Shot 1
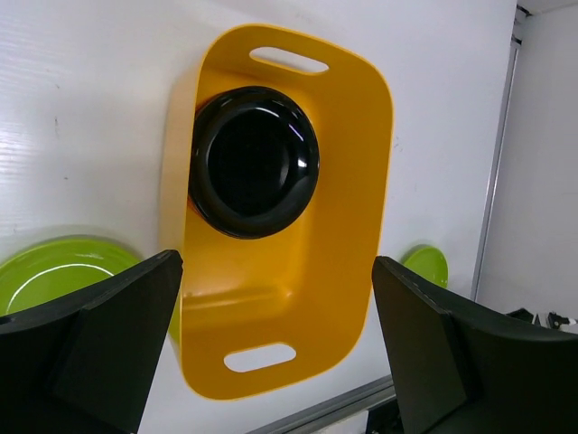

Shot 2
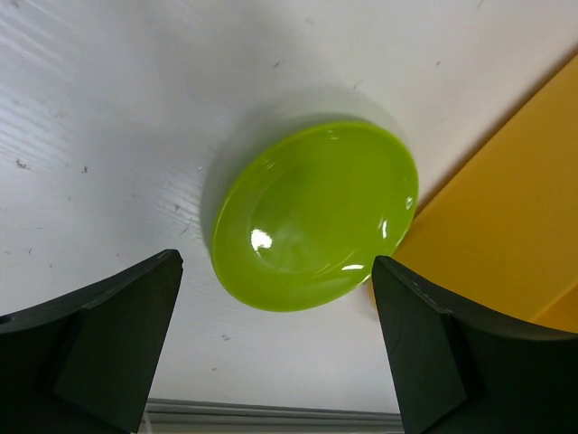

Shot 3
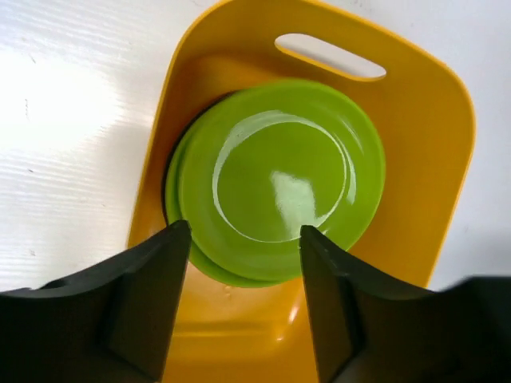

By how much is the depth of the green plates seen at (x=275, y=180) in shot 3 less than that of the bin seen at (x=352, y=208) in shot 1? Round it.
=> 7in
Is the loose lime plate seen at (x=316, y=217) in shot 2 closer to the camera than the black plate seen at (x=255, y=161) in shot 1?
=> yes
